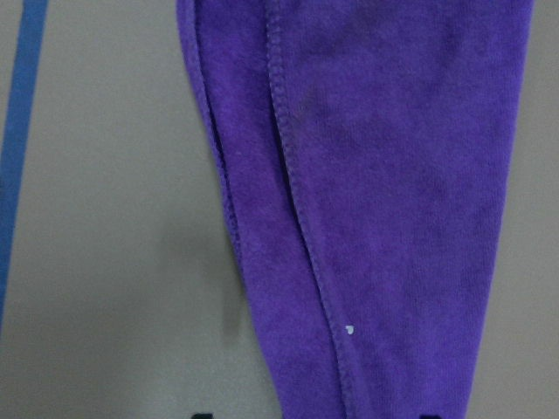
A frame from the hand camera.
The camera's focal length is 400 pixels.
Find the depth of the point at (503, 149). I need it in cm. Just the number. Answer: 18.3
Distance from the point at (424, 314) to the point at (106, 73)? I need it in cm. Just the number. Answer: 17.6
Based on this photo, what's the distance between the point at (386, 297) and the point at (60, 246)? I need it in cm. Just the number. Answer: 14.6
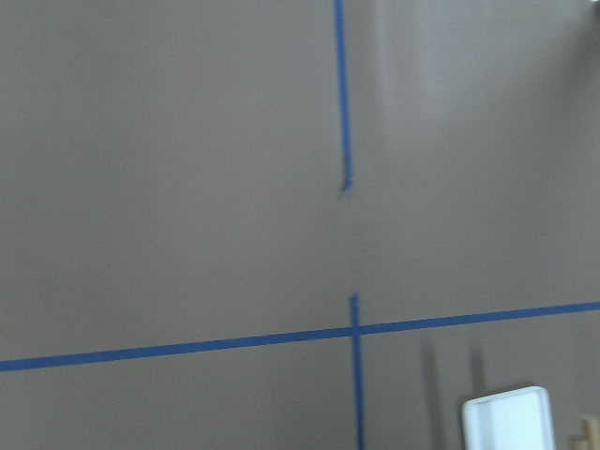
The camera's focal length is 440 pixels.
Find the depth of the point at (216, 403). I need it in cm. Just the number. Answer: 44.7
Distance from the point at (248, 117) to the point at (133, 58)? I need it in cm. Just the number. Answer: 13.4
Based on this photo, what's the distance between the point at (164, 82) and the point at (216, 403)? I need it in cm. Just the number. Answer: 33.9
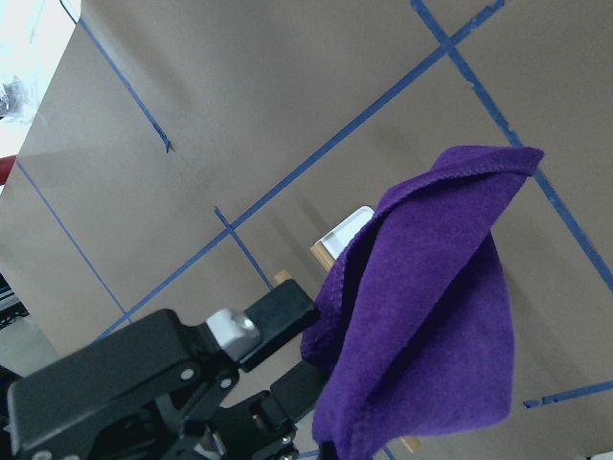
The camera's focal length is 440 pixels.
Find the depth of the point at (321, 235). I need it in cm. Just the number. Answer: 60.7
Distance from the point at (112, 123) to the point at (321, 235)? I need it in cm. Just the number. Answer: 41.2
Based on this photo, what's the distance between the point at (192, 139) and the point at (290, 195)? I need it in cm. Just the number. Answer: 18.0
